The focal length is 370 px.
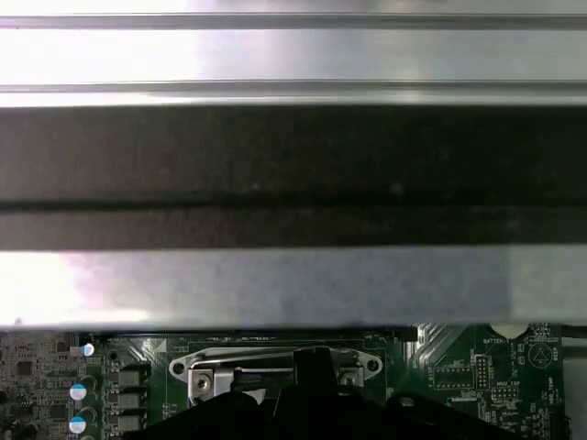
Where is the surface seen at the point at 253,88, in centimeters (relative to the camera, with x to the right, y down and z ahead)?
(-2.2, -7.7, 20.8)

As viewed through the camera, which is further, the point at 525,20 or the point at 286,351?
the point at 525,20

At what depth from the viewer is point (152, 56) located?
0.679ft

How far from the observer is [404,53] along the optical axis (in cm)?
21.0

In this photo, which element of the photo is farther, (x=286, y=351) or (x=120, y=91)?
(x=120, y=91)

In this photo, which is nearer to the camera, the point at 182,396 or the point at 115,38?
the point at 182,396

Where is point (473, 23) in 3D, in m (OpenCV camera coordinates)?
(0.107, -0.118, 0.211)

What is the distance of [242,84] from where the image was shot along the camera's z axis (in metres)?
0.208

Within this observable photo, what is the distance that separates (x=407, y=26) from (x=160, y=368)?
0.230m

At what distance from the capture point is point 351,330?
6.98 inches

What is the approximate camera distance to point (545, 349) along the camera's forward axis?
0.590 feet

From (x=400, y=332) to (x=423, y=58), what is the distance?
155 mm

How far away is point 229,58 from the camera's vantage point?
208 millimetres

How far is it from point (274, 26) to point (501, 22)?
13.3 centimetres

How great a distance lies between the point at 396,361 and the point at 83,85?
225 mm

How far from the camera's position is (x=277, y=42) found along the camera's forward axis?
0.683 feet

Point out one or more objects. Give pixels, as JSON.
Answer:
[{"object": "case wall", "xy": [293, 175]}]

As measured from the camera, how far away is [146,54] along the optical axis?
0.207m
